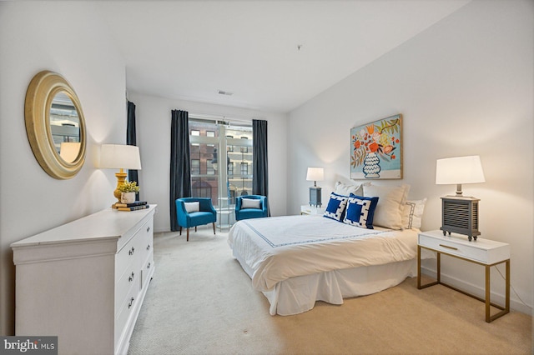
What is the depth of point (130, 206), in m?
2.263
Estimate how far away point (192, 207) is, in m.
4.492
